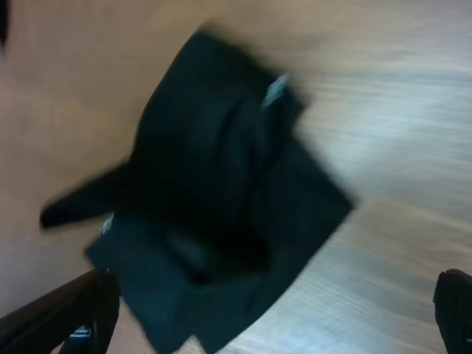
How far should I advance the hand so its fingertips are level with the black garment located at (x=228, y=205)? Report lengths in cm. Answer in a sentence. The axial distance from the jaws to the black garment located at (x=228, y=205) is 20.3 centimetres.
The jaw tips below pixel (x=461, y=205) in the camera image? Yes.
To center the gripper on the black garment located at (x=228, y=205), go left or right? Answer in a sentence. To line up with the black garment located at (x=228, y=205), the gripper must shift left.
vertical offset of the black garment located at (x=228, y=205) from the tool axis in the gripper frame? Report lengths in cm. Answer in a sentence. In the gripper's frame, the vertical correction needed to align with the black garment located at (x=228, y=205) is 10.0 centimetres down.
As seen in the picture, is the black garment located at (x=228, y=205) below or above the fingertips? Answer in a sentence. The black garment located at (x=228, y=205) appears above the fingertips in the picture.
